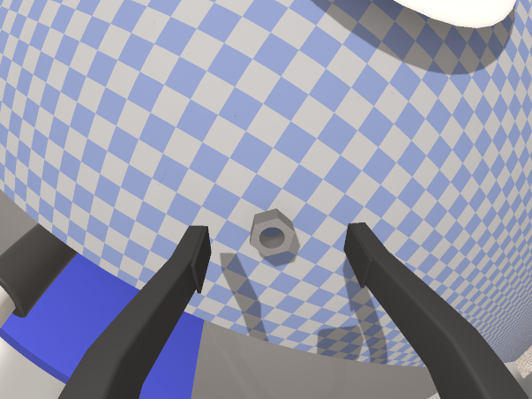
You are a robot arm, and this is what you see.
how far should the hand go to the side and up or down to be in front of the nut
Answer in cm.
0.2 centimeters left and 1.5 centimeters down
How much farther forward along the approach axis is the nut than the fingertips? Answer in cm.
1.8 centimeters
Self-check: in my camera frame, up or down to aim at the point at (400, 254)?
down
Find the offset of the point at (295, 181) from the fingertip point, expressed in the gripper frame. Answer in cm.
1.1 centimeters right, 2.6 centimeters up and 2.6 centimeters forward
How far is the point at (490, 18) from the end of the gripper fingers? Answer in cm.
21.6 centimeters
